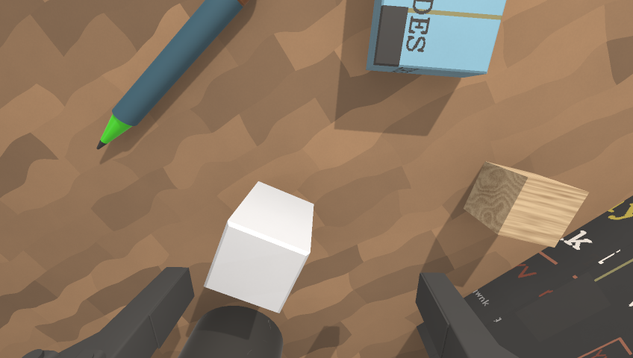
The marker at x=171, y=65 or the book at x=565, y=295, which one's closer?
the marker

Check if the block at x=263, y=247 is closer to camera than the point at x=48, y=125.
yes

Would the point at x=531, y=18 be more than 0.075m from the camera in this shot?
yes

Checking: how far is the cube at x=523, y=203 from my camera right now? Roughly is fine.
about 0.11m

